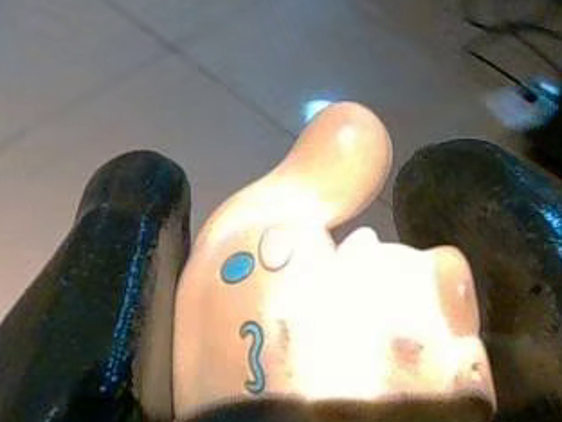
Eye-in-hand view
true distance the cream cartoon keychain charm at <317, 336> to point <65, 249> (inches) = 1.2
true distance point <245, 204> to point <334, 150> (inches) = 0.6
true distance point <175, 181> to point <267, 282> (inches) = 1.3
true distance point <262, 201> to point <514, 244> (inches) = 1.3
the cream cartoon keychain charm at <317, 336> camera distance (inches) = 2.9
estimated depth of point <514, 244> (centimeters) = 7.0
